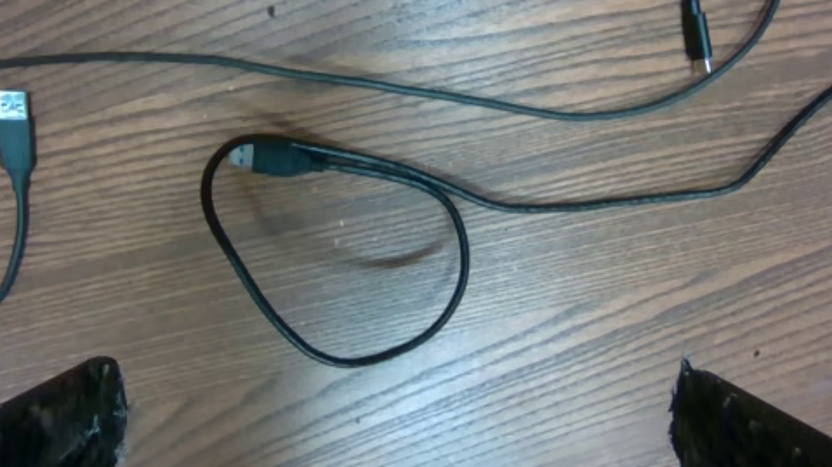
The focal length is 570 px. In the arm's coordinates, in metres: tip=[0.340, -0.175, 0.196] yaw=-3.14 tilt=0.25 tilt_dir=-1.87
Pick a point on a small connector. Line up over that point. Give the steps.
Small connector: pixel (14, 122)
Where the gripper would land: (377, 173)
Error right in the image ≈ -0.173 m
Error up in the image ≈ 0.027 m
Image right, in the arm's axes = (cos(yaw), sin(yaw)) = (cos(-3.14), sin(-3.14)) = (-1.000, -0.002)
Image up, in the arm's axes = (-sin(yaw), cos(yaw)) = (0.002, -1.000)
Move = error right × image right + error up × image up = -0.173 × (-1.000, -0.002) + 0.027 × (0.002, -1.000) = (0.173, -0.027) m
New position = tip + move = (0.340, -0.175) + (0.173, -0.027) = (0.513, -0.202) m
Distance to move = √(0.173² + (-0.027)²) = 0.175 m
Lined up before the move (within 0.02 m)? 0.175 ≥ 0.02, so no
